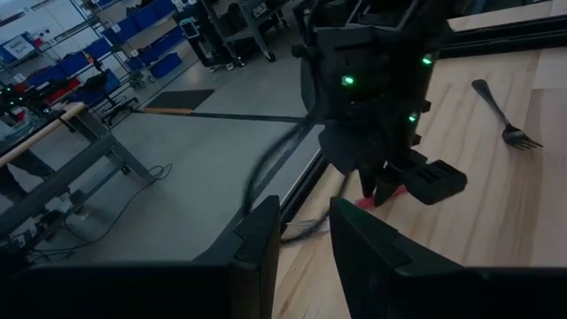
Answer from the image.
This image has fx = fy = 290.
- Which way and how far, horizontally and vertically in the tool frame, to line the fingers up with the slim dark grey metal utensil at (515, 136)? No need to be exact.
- 0.29 m to the right, then 0.04 m down
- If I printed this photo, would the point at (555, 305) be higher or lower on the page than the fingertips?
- lower
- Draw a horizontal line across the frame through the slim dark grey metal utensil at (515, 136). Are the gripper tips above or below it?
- below
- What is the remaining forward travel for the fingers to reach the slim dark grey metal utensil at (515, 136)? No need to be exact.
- about 0.27 m
